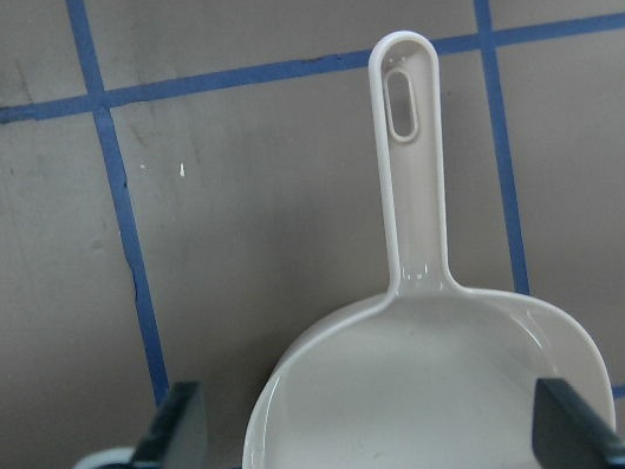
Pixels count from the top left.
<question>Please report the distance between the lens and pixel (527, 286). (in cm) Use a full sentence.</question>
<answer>Pixel (527, 286) has a depth from the camera of 35.7 cm.</answer>
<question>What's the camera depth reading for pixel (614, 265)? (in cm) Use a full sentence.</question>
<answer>Measured from the camera, pixel (614, 265) is 36.0 cm away.</answer>
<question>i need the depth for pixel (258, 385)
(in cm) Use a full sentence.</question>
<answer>Pixel (258, 385) sits 34.8 cm from the camera.</answer>
